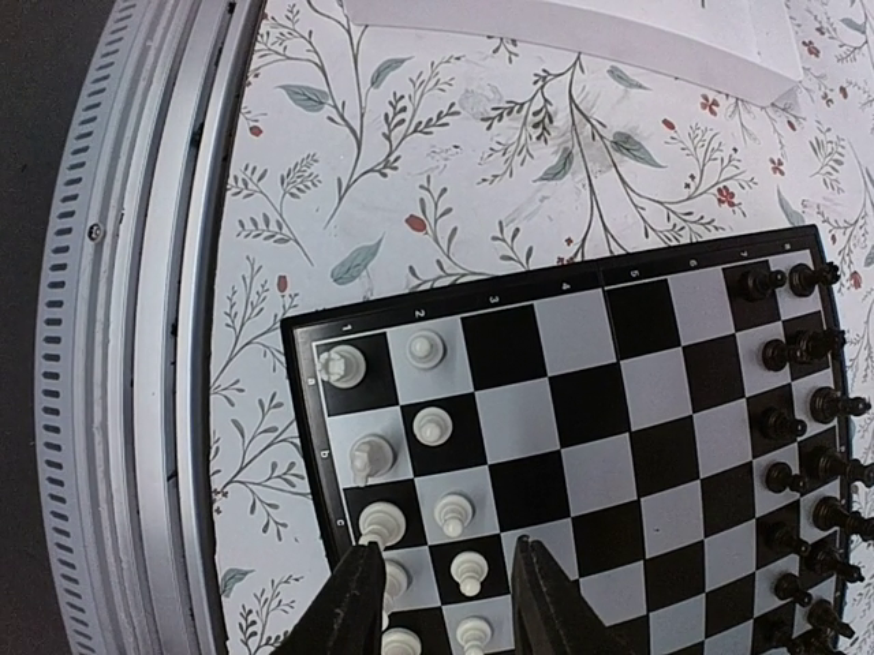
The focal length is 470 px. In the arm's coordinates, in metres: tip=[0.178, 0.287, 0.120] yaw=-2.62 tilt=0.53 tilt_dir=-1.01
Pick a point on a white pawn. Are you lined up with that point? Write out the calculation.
White pawn: pixel (469, 569)
Going straight down, the gripper lands at: (448, 471)
Error right in the picture ≈ 0.008 m
Error up in the picture ≈ -0.043 m
Picture right, in the arm's axes = (cos(yaw), sin(yaw)) = (cos(-2.62), sin(-2.62)) = (-0.867, -0.498)
Picture up, in the arm's axes = (-sin(yaw), cos(yaw)) = (0.498, -0.867)
Move = error right · picture right + error up · picture up = 0.008 · (-0.867, -0.498) + (-0.043) · (0.498, -0.867) = (-0.028, 0.033) m
New position = tip + move = (0.178, 0.287) + (-0.028, 0.033) = (0.150, 0.320) m
Distance to move = √((-0.028)² + 0.033²) = 0.043 m
Lined up (within 0.02 m)? 0.043 ≥ 0.02, so no
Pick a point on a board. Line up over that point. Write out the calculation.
Board: pixel (605, 388)
Going straight down, the gripper lands at: (448, 471)
Error right in the picture ≈ 0.068 m
Error up in the picture ≈ 0.032 m
Picture right, in the arm's axes = (cos(yaw), sin(yaw)) = (cos(-2.62), sin(-2.62)) = (-0.867, -0.498)
Picture up, in the arm's axes = (-sin(yaw), cos(yaw)) = (0.498, -0.867)
Move = error right · picture right + error up · picture up = 0.068 · (-0.867, -0.498) + 0.032 · (0.498, -0.867) = (-0.043, -0.062) m
New position = tip + move = (0.178, 0.287) + (-0.043, -0.062) = (0.135, 0.225) m
Distance to move = √((-0.043)² + (-0.062)²) = 0.075 m
Lined up before moving (within 0.02 m)? 0.075 ≥ 0.02, so no
